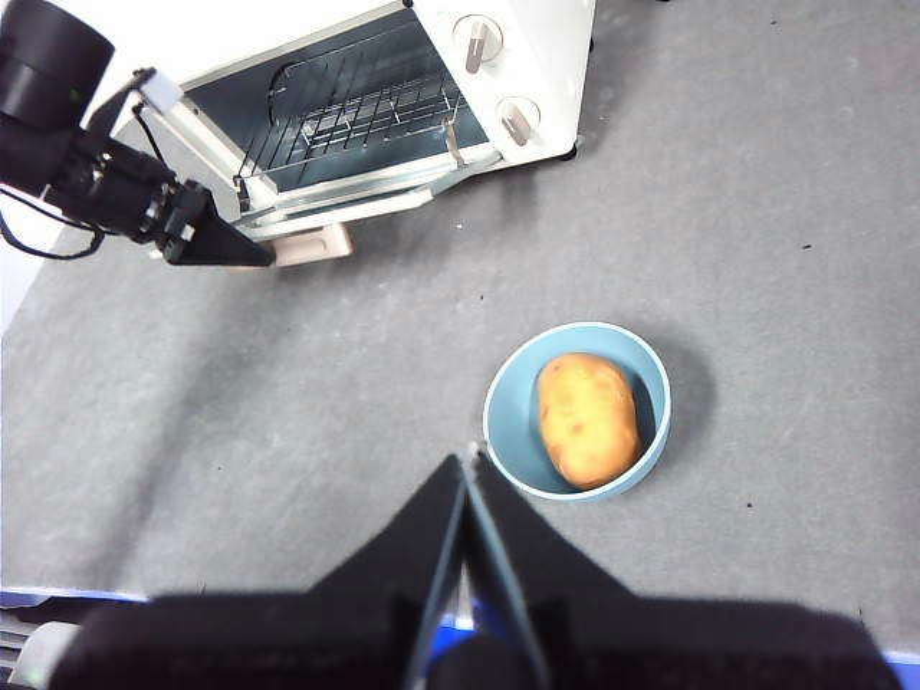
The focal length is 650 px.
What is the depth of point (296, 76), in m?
0.676
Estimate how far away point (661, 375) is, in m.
0.384
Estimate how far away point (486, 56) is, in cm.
47.9
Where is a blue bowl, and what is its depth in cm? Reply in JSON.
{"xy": [519, 456], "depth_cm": 43.0}
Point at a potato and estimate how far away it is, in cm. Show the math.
Location: (590, 431)
Edge pixels: (579, 354), (596, 485)
Span in pixels = √((596 - 579)² + (485 - 354)²) = 132 px
Physical span ≈ 8.3 cm
Distance = focal length × physical span / span in pixels = 650 × 8.3 / 132 = 40.9 cm
